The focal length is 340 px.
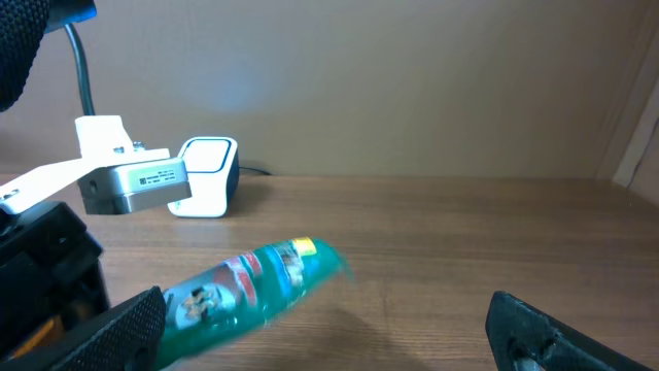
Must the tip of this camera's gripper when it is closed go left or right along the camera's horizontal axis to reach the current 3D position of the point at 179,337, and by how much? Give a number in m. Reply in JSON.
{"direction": "left", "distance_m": 0.072}

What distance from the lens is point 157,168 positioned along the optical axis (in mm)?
170

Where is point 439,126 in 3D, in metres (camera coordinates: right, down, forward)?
(0.204, -0.105, 0.604)

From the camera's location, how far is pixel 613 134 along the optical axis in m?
0.61

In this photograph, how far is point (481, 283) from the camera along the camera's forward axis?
374 mm

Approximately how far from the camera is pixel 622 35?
540 millimetres

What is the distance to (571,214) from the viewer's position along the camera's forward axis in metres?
0.52

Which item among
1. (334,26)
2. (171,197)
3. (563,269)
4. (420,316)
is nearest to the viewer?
(171,197)

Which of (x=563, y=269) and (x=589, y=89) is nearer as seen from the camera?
(x=563, y=269)

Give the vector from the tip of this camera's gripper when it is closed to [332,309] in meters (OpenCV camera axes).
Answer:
(0.006, 0.091, 0.241)

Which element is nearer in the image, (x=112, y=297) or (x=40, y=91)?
(x=112, y=297)

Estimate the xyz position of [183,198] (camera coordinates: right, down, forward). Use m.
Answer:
(-0.078, 0.008, 0.182)

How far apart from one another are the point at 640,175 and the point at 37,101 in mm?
1098

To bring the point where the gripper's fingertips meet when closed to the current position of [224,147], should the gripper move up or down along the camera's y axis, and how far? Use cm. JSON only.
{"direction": "up", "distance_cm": 9.3}

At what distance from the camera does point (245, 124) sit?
603mm

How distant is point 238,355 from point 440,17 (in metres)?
0.54

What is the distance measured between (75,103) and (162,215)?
0.942ft

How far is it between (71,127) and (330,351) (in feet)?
2.02

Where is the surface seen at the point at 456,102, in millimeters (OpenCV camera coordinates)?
(229, -144, 586)

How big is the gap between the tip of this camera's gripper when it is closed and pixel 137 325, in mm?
48

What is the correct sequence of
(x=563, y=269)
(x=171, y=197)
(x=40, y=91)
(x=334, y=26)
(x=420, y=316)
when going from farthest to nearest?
(x=40, y=91) > (x=334, y=26) > (x=563, y=269) > (x=420, y=316) > (x=171, y=197)

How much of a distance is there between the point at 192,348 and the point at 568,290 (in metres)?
0.39

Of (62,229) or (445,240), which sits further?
(445,240)

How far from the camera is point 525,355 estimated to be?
0.08m

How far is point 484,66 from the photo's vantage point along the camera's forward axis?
560mm

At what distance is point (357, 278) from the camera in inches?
14.88

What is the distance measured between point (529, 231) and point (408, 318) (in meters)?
0.27
